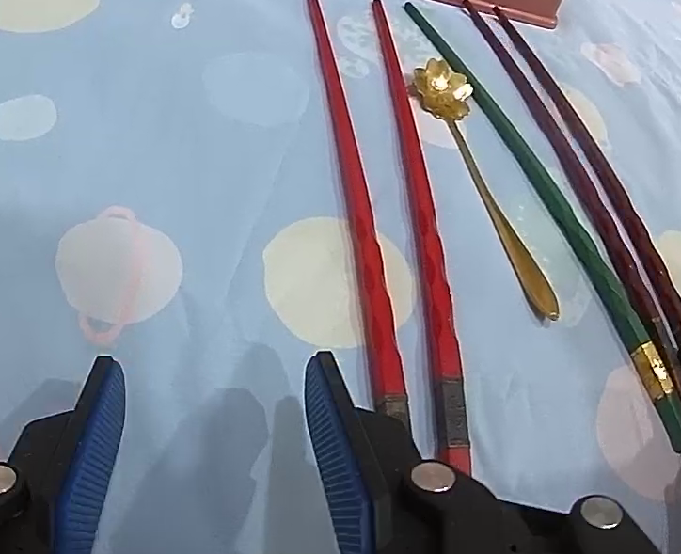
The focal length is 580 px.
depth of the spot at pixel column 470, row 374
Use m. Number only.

0.164

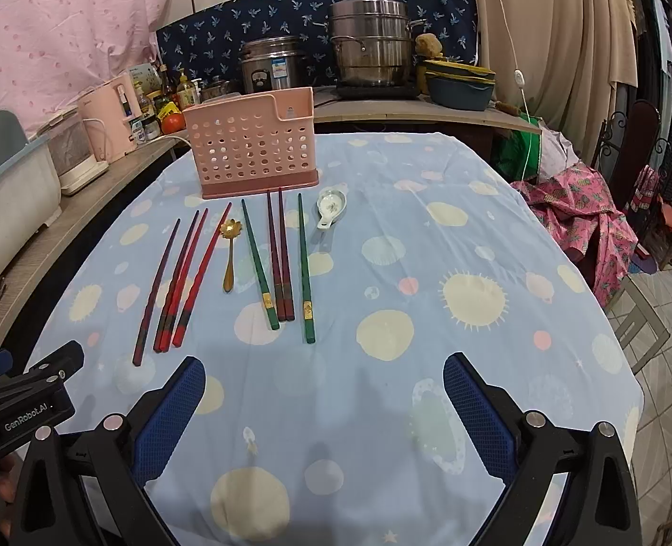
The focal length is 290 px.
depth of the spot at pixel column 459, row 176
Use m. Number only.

0.437

